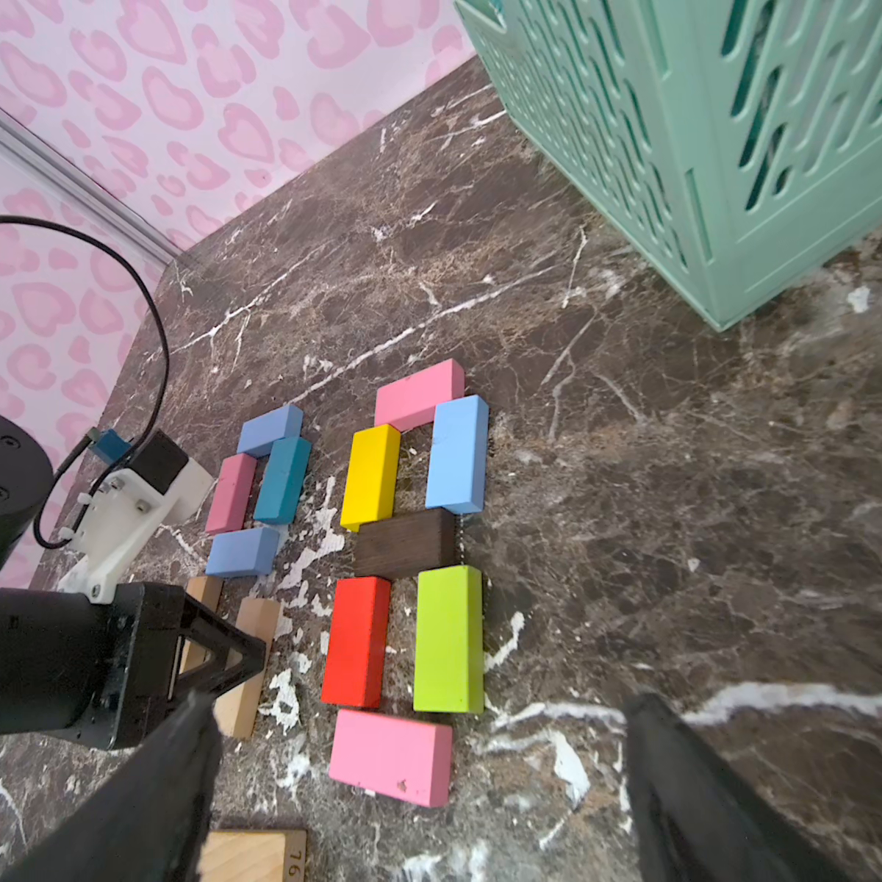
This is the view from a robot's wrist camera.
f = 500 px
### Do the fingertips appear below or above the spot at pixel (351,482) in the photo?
below

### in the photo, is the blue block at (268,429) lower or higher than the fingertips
higher

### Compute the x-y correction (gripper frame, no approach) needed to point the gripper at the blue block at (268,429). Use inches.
4.9 in to the left / 3.2 in down

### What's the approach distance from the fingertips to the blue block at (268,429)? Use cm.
29.8 cm

